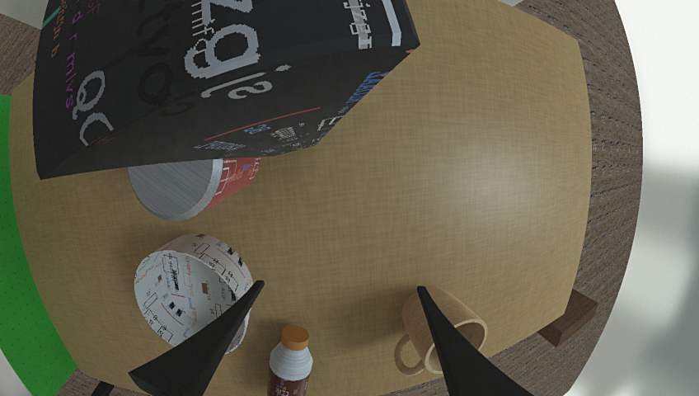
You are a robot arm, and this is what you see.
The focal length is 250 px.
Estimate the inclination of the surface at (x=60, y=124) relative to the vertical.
90°
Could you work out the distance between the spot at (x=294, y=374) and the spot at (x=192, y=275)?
15.8 centimetres
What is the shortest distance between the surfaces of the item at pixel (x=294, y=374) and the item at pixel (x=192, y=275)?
4.0 centimetres
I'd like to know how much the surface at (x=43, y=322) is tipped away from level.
90°
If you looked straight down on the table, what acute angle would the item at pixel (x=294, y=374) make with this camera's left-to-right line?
77°
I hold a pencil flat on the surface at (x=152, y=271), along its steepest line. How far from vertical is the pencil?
3°
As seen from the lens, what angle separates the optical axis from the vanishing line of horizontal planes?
76°
